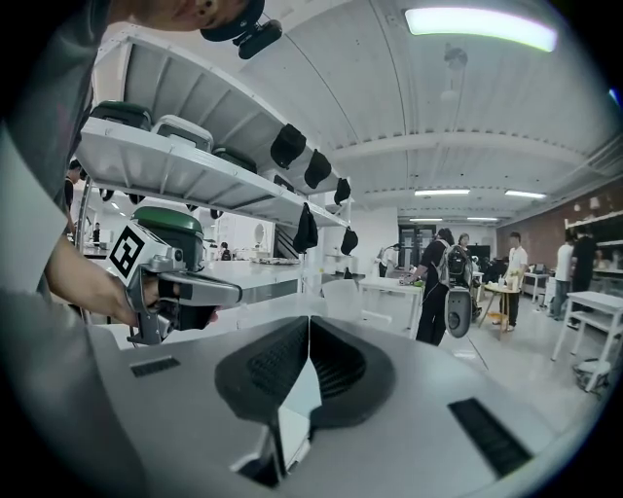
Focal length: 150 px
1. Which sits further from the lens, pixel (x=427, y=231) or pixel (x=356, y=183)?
pixel (x=427, y=231)
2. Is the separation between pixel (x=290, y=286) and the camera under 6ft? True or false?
False.
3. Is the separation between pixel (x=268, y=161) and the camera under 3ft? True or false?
False.
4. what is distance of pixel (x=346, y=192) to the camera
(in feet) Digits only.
4
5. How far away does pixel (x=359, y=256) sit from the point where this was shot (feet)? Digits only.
17
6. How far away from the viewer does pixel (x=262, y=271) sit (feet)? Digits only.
2
